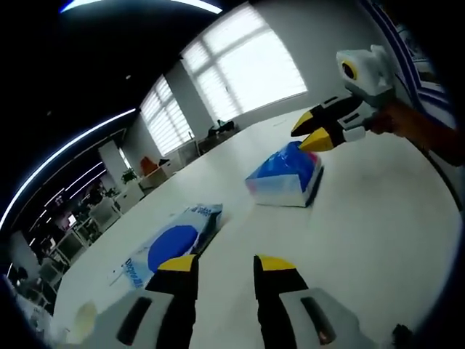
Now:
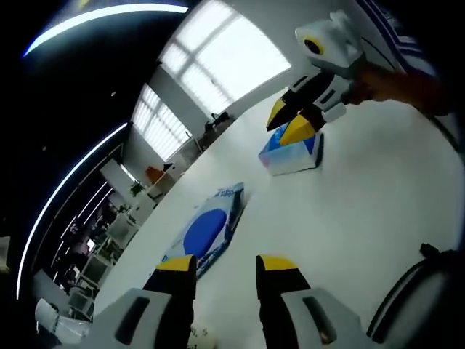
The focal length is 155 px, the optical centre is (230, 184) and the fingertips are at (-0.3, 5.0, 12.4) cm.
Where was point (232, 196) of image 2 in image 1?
[208, 217]
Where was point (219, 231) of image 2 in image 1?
[186, 250]
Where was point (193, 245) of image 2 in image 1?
[158, 256]
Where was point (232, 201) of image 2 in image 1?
[207, 222]
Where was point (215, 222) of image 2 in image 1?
[184, 238]
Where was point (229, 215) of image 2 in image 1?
[199, 236]
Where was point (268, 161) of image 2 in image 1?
[255, 188]
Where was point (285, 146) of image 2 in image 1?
[277, 175]
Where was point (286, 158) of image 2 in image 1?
[275, 189]
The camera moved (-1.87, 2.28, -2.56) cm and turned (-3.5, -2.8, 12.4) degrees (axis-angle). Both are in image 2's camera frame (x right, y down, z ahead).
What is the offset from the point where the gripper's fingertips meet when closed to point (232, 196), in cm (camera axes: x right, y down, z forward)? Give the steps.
Same point in image 1: (208, 217)
Lens distortion: small
Corrected for the turn = (208, 217) rotated by (3.5, 2.8, -12.4) degrees = (222, 210)
Parallax in y = 210 - 196 = 14 px
Pixels from centre = 210 - 184 = 26 px
Depth = (focal length · move down - pixels from centre · move ahead) / parallax = (155 · 2.28 - 26 · (-2.56)) / 14 = (353.4 - (-66.56)) / 14 = 419.96 / 14 = 30.0 cm
Right of the camera = (x - centre x) · depth / focal length = (232 - 230) · 30.0 / 155 = 0.4 cm
Down from the camera = (y - centre y) · depth / focal length = (196 - 184) · 30.0 / 155 = 2.3 cm
Offset = (right, down, depth) - fingertips = (0.4, 2.3, 30.0) - (-0.3, 5.0, 12.4) = (0.7, -2.7, 17.6) cm
Between the fingers? no
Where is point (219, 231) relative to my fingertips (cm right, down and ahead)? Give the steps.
Same point in image 1: (186, 250)
Lens distortion: too large to triangulate
Estimated depth ≈ 26.4 cm
Right of the camera ≈ -1.9 cm
Down from the camera ≈ 8.3 cm
Offset = (right, down, depth) - fingertips = (-1.9, 8.3, 26.4) - (-0.3, 5.0, 12.4) = (-1.6, 3.3, 14.0) cm
Between the fingers? no
